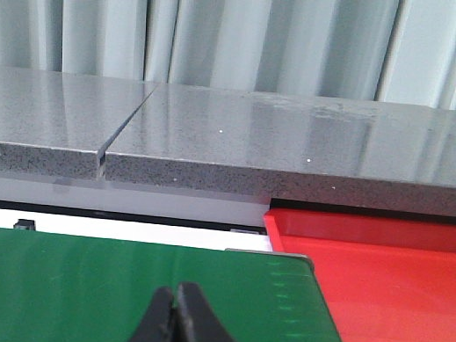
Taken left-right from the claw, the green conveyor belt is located 10.1 centimeters left.
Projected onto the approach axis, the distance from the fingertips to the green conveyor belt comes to 17.0 centimeters.
